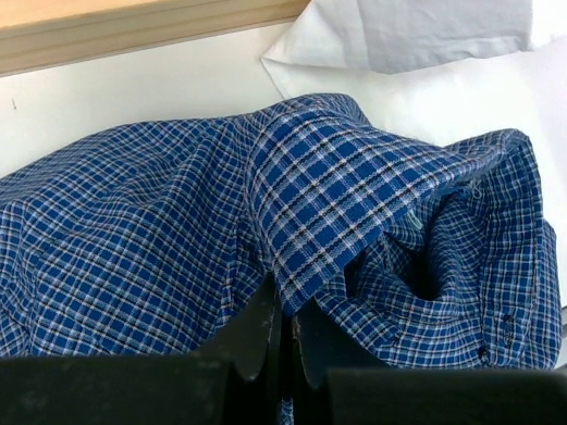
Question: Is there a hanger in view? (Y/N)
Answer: N

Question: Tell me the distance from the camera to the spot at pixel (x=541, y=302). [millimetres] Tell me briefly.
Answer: About 210 mm from the camera.

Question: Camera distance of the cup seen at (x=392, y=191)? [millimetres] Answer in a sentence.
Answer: No cup in view, so I can't say.

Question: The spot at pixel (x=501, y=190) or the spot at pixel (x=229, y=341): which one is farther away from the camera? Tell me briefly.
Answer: The spot at pixel (x=501, y=190), by depth.

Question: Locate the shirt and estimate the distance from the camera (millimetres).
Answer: (x=124, y=250), 210 mm

